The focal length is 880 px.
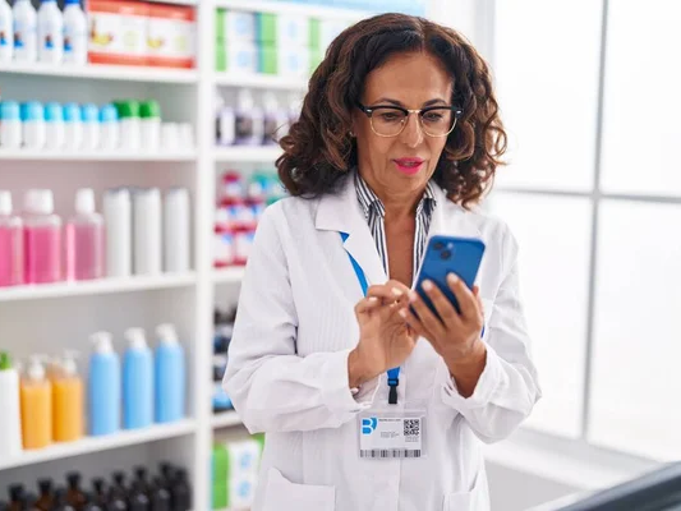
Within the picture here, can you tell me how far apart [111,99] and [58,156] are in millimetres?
462

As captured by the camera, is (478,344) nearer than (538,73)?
Yes

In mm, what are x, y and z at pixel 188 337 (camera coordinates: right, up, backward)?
(-508, -275, -2954)

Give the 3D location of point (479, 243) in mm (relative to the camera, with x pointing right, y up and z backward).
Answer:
(175, 15, -1104)

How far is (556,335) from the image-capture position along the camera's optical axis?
2.91 m

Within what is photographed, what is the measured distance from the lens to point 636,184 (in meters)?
2.67

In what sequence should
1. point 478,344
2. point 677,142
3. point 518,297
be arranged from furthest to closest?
1. point 677,142
2. point 518,297
3. point 478,344

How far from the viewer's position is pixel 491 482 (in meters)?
2.84

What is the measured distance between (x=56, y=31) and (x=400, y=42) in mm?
1436

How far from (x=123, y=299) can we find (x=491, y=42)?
157cm

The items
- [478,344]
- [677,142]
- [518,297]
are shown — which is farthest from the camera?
[677,142]

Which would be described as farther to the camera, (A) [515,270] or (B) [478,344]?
(A) [515,270]

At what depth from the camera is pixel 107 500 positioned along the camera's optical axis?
2.77 meters

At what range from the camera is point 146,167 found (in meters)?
3.04

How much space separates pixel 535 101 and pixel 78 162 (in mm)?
1546

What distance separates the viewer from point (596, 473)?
8.79ft

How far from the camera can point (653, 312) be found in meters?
2.61

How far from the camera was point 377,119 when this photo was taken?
1.41 meters

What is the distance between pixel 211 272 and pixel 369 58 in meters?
1.59

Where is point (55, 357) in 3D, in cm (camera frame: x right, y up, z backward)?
(-90, -32, -279)

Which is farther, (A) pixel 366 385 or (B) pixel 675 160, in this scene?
(B) pixel 675 160

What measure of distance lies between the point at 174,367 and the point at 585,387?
1315 mm

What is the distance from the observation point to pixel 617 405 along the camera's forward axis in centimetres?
271
